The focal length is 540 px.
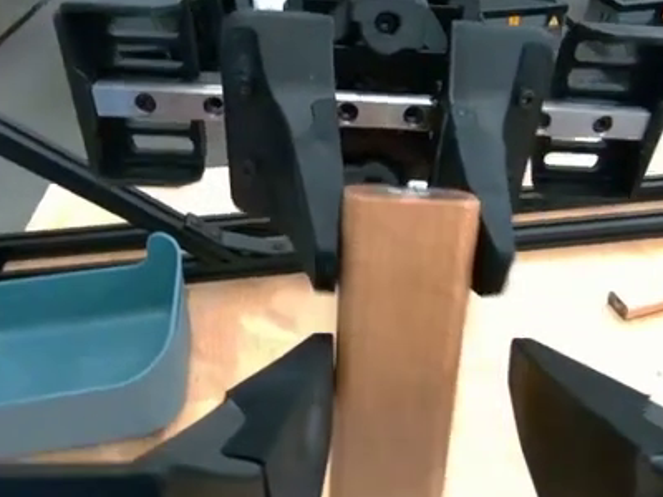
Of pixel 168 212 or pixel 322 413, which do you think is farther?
pixel 168 212

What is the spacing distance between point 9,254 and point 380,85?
1.551 feet

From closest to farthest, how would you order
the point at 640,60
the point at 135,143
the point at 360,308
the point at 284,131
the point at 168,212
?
the point at 360,308, the point at 284,131, the point at 640,60, the point at 135,143, the point at 168,212

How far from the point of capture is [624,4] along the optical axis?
1848 millimetres

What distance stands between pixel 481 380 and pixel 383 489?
305 millimetres

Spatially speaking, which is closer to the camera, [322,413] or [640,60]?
[322,413]

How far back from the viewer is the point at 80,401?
1.057 ft

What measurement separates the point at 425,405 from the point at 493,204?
0.140ft

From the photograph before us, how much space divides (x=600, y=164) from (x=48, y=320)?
0.434 metres

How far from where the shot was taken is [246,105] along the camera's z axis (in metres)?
0.142

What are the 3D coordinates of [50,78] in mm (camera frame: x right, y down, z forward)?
(-1422, -863, 2826)

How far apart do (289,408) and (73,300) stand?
428mm

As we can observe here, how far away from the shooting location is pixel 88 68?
0.160 m

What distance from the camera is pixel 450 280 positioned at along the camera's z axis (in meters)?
0.096

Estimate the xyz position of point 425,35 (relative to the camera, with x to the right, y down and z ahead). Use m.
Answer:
(0.028, -0.062, 0.156)

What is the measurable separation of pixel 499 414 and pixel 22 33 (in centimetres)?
383.3

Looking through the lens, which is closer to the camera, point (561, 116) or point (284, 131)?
point (284, 131)

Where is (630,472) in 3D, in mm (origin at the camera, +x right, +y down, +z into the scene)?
(36, 27, 61)

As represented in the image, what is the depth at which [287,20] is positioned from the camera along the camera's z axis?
13.7 centimetres

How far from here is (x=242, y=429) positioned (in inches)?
2.59

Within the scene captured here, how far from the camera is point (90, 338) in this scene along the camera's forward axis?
0.446 m

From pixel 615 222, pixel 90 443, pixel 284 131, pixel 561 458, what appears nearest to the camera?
pixel 561 458

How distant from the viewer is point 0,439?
1.130ft
